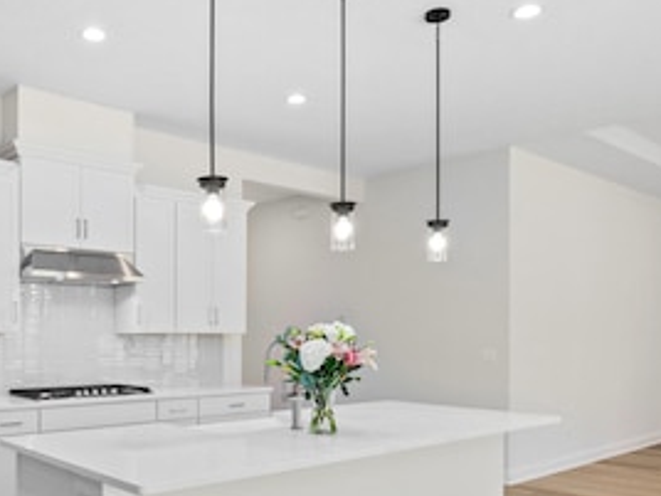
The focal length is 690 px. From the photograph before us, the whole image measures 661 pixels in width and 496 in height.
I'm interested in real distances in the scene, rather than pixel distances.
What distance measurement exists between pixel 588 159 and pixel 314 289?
2.96m

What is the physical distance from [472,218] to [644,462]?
3.23m

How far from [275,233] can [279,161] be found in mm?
2013

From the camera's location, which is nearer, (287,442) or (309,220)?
(287,442)

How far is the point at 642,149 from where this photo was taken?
717 cm

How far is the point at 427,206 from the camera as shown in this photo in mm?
6947

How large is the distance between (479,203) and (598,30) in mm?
2544

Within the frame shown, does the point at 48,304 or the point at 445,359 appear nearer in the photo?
the point at 48,304

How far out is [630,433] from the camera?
812 cm

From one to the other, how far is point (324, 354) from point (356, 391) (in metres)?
4.73

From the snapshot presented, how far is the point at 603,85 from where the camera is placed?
16.5ft

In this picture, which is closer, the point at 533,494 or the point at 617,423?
the point at 533,494

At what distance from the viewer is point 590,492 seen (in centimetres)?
596

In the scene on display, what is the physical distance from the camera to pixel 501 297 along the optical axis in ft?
20.7

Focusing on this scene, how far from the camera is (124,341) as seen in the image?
5.10 meters

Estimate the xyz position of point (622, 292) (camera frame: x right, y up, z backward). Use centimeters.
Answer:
(312, -56, -819)

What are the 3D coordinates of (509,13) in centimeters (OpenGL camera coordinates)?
(86, 114, -391)

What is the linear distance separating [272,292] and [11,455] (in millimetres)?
4917

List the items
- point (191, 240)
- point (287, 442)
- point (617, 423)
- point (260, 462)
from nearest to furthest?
point (260, 462), point (287, 442), point (191, 240), point (617, 423)

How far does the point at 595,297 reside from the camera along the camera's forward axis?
25.1 feet

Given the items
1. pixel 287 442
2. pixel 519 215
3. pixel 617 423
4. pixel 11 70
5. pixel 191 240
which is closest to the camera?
pixel 287 442

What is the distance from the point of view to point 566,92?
16.9ft

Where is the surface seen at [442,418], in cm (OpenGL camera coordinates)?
(56, -89, -358)
